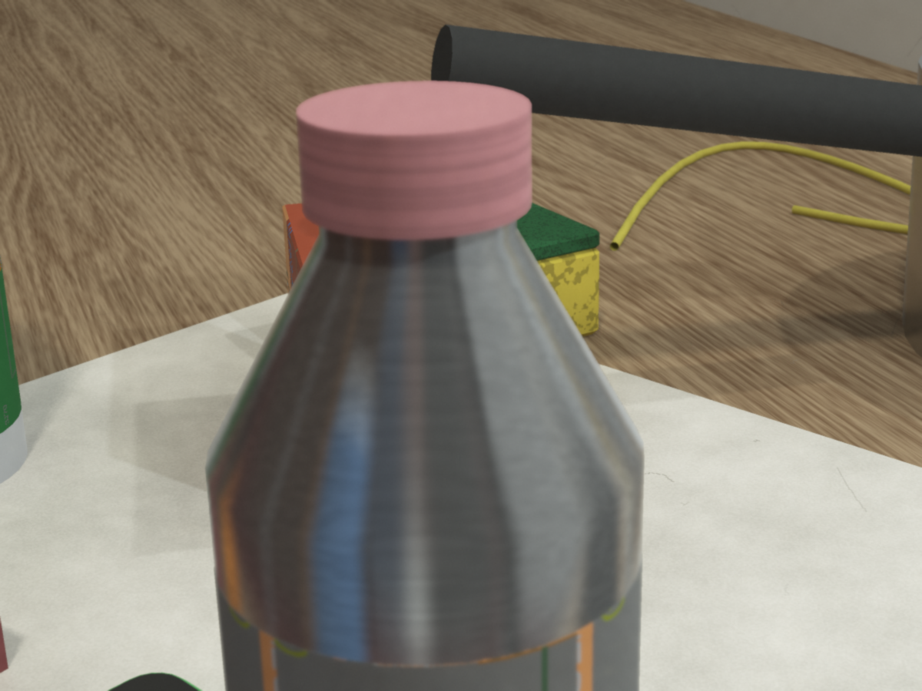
how far is it pixel (329,257) to the bottle at (425,430)
Round it. Answer: Approximately 3 cm.
The bottle at (425,430) is less than 30 cm from camera, true? Reply YES or NO. Answer: YES.
Estimate, in the real 3D scene, the distance from pixel (889,449) to pixel (367,398). Round it. Answer: Approximately 31 cm.
I'm trying to tell which is farther from the camera, pixel (889,449) or pixel (371,576). Answer: Pixel (889,449).
Can you measure pixel (371,576) to pixel (104,679)? Round it. Answer: Approximately 19 cm.
What is the true 3D distance from pixel (116,448) to pixel (479,556)? Round it. Answer: Approximately 30 cm.
Which is farther away in this picture, pixel (329,257) or pixel (116,448)? Answer: Pixel (116,448).
